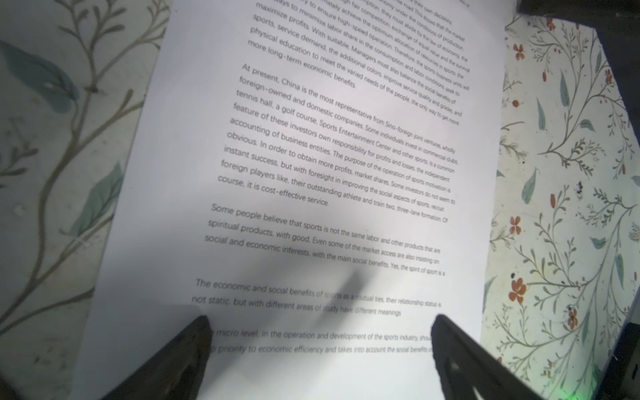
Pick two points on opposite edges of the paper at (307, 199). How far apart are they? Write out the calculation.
Actual size ~ 21.9 cm
Edges: (119, 198), (492, 200)
Size in the image = sqrt((492 - 119)**2 + (200 - 198)**2) = 373 px
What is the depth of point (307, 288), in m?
0.114
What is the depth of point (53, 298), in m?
0.081
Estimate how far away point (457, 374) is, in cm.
8.0
